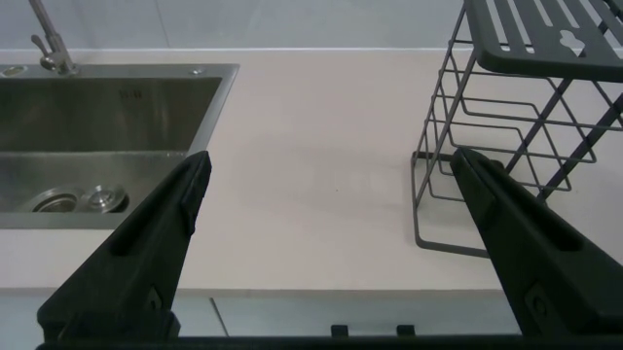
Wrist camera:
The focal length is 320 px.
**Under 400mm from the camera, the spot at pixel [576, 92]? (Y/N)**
N

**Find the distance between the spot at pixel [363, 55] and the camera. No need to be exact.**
Around 665mm

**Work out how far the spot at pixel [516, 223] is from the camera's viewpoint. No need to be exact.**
Around 90mm

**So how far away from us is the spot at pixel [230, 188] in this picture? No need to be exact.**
Around 383mm

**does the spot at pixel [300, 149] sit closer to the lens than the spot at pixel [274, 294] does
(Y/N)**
N

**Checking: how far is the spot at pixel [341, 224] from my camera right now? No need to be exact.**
Around 345mm

